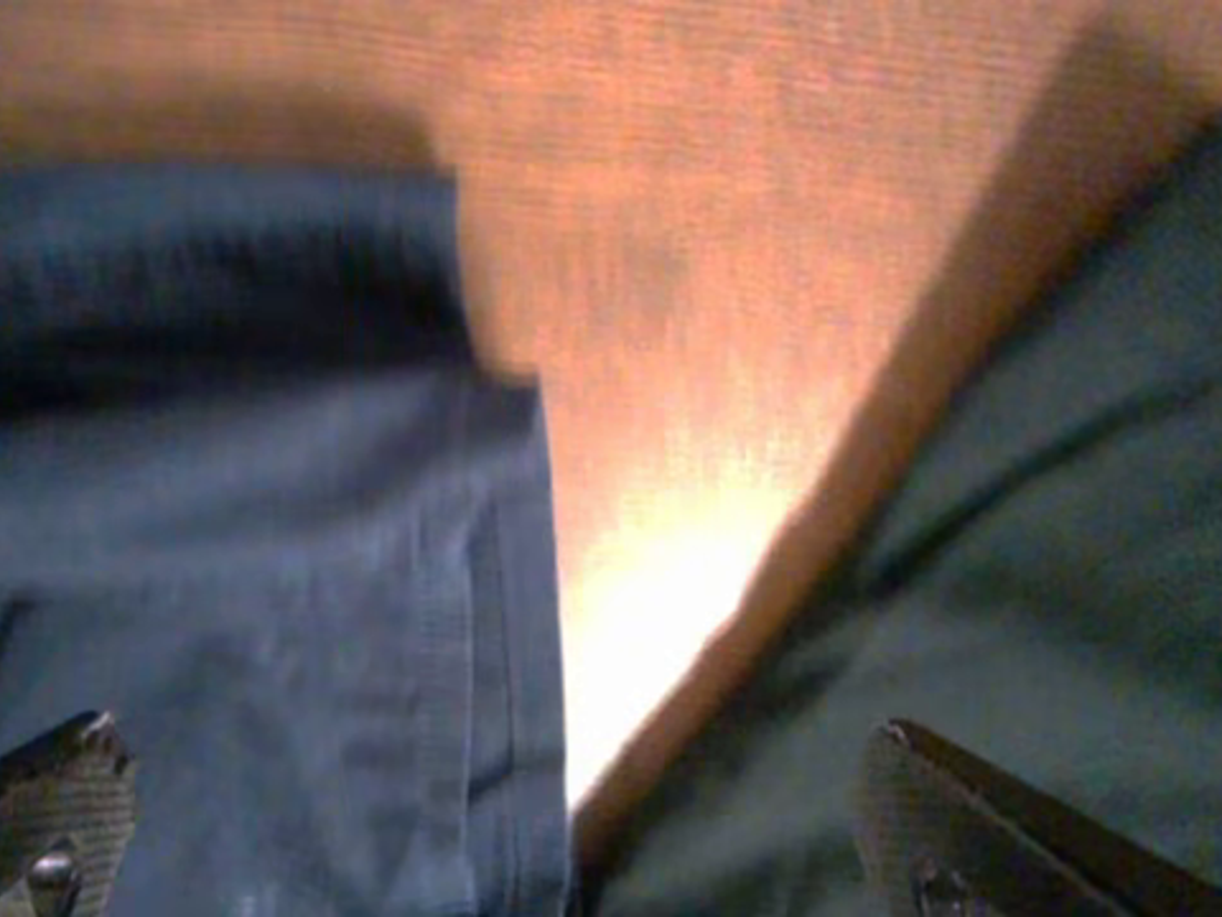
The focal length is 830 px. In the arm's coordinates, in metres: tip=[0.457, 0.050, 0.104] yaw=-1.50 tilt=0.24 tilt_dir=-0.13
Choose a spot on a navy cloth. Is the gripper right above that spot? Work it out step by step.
Navy cloth: pixel (120, 459)
Where the gripper would land: (475, 518)
Error right in the picture ≈ -0.069 m
Error up in the picture ≈ 0.021 m
Picture right, in the arm's axes = (cos(yaw), sin(yaw)) = (cos(-1.50), sin(-1.50)) = (0.071, -0.997)
Picture up, in the arm's axes = (-sin(yaw), cos(yaw)) = (0.997, 0.071)
Move = error right × picture right + error up × picture up = -0.069 × (0.071, -0.997) + 0.021 × (0.997, 0.071) = (0.016, 0.070) m
Target = tip + move = (0.457, 0.050) + (0.016, 0.070) = (0.473, 0.120) m
Length of the move = √(0.016² + 0.070²) = 0.072 m
Lined up (within 0.02 m)? 0.072 ≥ 0.02, so no
